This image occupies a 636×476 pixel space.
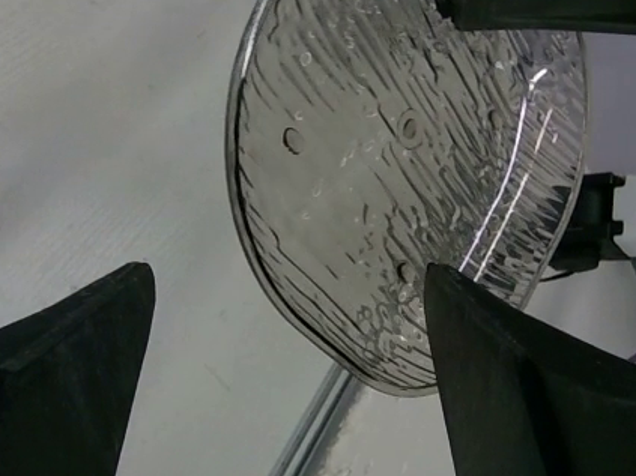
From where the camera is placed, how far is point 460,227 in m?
0.198

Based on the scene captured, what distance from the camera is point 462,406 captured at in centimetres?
11.8

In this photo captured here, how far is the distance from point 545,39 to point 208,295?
0.284m

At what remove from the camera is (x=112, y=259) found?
0.368 metres

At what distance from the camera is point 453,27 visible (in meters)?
0.185

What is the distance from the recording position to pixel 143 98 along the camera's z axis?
0.388 metres

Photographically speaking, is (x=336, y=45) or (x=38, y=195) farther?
(x=38, y=195)

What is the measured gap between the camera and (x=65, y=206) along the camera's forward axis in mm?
348

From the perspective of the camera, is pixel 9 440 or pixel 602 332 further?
pixel 602 332

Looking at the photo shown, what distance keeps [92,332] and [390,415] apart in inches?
18.36

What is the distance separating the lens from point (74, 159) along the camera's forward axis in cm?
35.3

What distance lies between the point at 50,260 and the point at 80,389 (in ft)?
0.857

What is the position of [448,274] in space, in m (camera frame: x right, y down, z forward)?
(0.030, 0.008, 0.134)

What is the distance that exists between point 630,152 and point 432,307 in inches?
31.95

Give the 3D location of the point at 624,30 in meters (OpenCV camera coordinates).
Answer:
(0.102, -0.069, 0.192)

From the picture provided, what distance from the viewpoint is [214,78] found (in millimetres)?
429

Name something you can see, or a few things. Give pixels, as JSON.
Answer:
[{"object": "plate", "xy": [411, 146]}]

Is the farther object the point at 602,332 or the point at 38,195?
the point at 602,332
